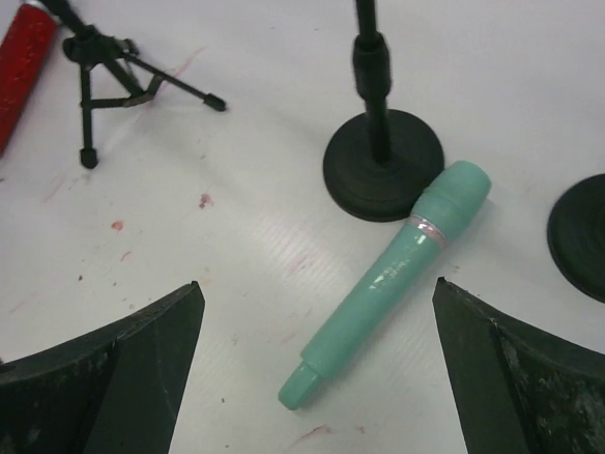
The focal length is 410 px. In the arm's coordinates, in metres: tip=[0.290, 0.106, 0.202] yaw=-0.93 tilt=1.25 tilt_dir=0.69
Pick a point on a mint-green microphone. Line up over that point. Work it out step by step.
Mint-green microphone: pixel (448, 205)
Spot straight below the gripper: (359, 345)
Gap right in the picture ≈ 0.073 m
Gap up in the picture ≈ 0.099 m
Picture right, in the arm's axes = (cos(yaw), sin(yaw)) = (cos(-0.93), sin(-0.93)) = (0.598, -0.802)
Picture up, in the arm's axes = (-sin(yaw), cos(yaw)) = (0.802, 0.598)
Move = gap right × picture right + gap up × picture up = 0.073 × (0.598, -0.802) + 0.099 × (0.802, 0.598) = (0.123, 0.001) m
New position = tip + move = (0.290, 0.106) + (0.123, 0.001) = (0.413, 0.107) m
Length of the move = √(0.123² + 0.001²) = 0.123 m
Lined up to begin with (within 0.02 m)? 0.123 ≥ 0.02, so no
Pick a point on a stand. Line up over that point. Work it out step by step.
Stand: pixel (383, 155)
Spot straight below the gripper: (359, 345)
Gap right in the picture ≈ 0.027 m
Gap up in the picture ≈ 0.155 m
Picture right, in the arm's axes = (cos(yaw), sin(yaw)) = (cos(-0.93), sin(-0.93)) = (0.598, -0.802)
Picture up, in the arm's axes = (-sin(yaw), cos(yaw)) = (0.802, 0.598)
Move = gap right × picture right + gap up × picture up = 0.027 × (0.598, -0.802) + 0.155 × (0.802, 0.598) = (0.140, 0.071) m
New position = tip + move = (0.290, 0.106) + (0.140, 0.071) = (0.430, 0.177) m
Length of the move = √(0.140² + 0.071²) = 0.157 m
Lined up to begin with (within 0.02 m)? 0.157 ≥ 0.02, so no
